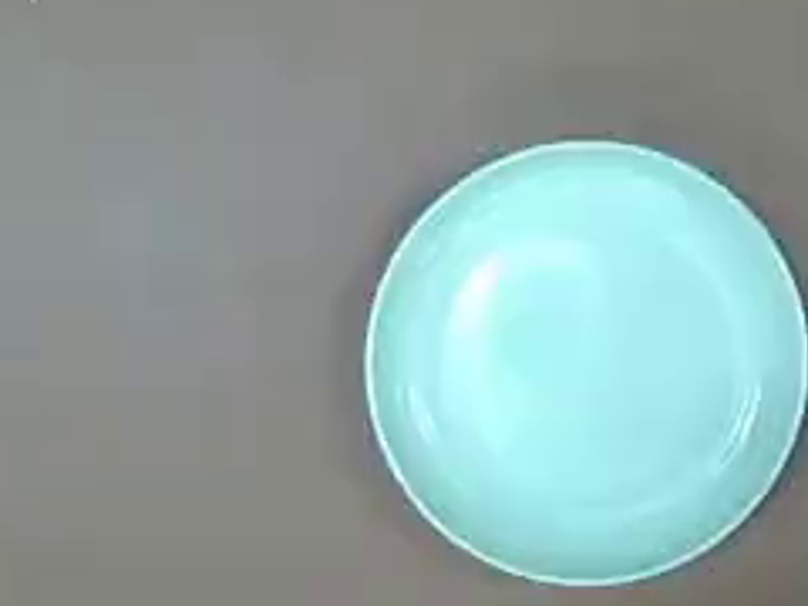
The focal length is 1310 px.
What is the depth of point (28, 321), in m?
0.606
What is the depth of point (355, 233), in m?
0.603
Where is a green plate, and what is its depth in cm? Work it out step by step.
Location: (587, 334)
Edge pixels: (587, 143), (587, 584)
Span in pixels = 584 − 143 = 441 px
Physical span ≈ 20.0 cm
Depth = focal length × physical span ÷ span in pixels = 1310 × 20.0 ÷ 441 = 59.4 cm
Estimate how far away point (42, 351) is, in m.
0.608
